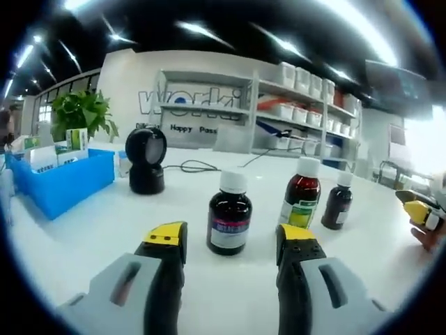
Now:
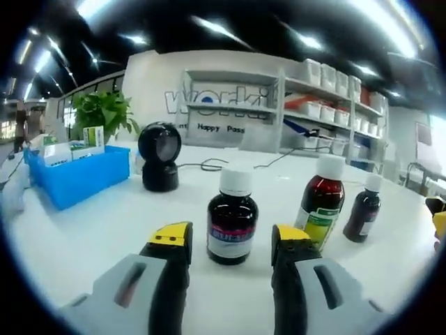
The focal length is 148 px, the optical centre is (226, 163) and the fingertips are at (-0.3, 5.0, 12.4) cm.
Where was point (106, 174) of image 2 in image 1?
[92, 178]
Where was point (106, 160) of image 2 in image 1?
[92, 164]
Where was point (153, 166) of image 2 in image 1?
[141, 169]
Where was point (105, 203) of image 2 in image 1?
[95, 209]
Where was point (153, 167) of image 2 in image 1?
[141, 171]
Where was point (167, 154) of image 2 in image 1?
[154, 157]
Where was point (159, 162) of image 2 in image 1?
[147, 165]
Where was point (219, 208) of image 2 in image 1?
[220, 204]
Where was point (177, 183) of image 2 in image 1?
[163, 186]
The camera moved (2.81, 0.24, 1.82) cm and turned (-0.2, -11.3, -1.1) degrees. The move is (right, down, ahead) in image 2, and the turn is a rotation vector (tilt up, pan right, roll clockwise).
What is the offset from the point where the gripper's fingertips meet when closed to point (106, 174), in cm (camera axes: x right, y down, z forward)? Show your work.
In image 1: (92, 178)
Lens distortion: too large to triangulate
Depth ~ 22.8 cm
Right of the camera ~ -24.8 cm
Down from the camera ~ 2.1 cm
Offset = (right, down, depth) - fingertips = (-24.8, 2.1, 22.8) - (-0.3, 5.0, 12.4) = (-24.5, -2.9, 10.4) cm
Would the fingertips close on that exact spot? no
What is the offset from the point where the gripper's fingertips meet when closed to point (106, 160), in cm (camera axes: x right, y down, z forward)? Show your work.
In image 1: (92, 164)
Lens distortion: too large to triangulate
Depth ~ 22.7 cm
Right of the camera ~ -24.4 cm
Down from the camera ~ -0.6 cm
Offset = (right, down, depth) - fingertips = (-24.4, -0.6, 22.7) - (-0.3, 5.0, 12.4) = (-24.1, -5.6, 10.3) cm
Would the fingertips close on that exact spot? no
